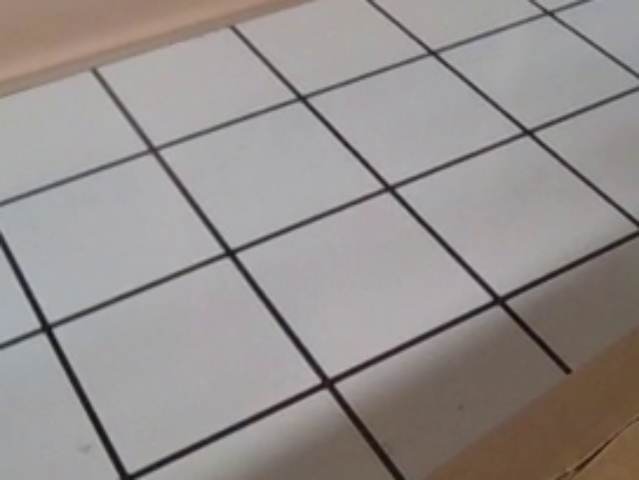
[request] depth of the point at (59, 274)
Give it in m. Roughly is fine. Leave out the unit.
[reply] 0.48
[request] depth from camera for the point at (623, 172)
Give it in m. Roughly is fine. Leave out the unit.
[reply] 0.53
[request] Estimate the distance from the camera to the point at (503, 170). Give it in m. Roughly is fine. Leave out the unit.
[reply] 0.53
